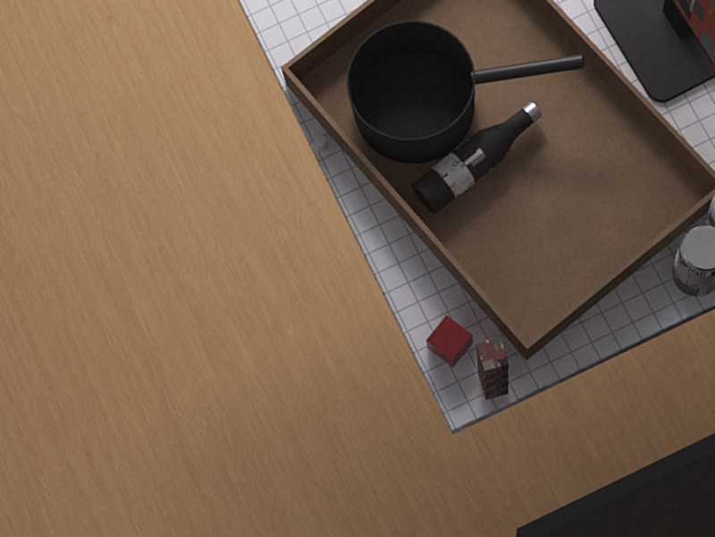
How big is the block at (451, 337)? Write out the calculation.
Physical size ~ 5.7 cm
Edges: (438, 356), (460, 326)
Size in the image = sqrt((460 - 438)**2 + (356 - 326)**2) = 37 px
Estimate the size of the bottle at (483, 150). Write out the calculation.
Physical size ~ 23.8 cm
Edges: (421, 200), (537, 107)
Size in the image = sqrt((537 - 421)**2 + (200 - 107)**2) = 149 px
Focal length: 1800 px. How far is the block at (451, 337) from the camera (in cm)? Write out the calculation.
Depth = focal length * physical size / size in the image = 1800 * 5.7 / 37 = 277.3 cm
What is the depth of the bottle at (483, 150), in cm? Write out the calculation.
Depth = focal length * physical size / size in the image = 1800 * 23.8 / 149 = 287.5 cm
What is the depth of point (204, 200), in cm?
386.7
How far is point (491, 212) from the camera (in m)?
2.83
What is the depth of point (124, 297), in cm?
381.9
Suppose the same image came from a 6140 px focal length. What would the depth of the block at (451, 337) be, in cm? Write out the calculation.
Depth = focal length * physical size / size in the image = 6140 * 5.7 / 37 = 945.9 cm
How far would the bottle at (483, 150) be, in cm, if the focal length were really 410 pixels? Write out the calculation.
Depth = focal length * physical size / size in the image = 410 * 23.8 / 149 = 65.5 cm
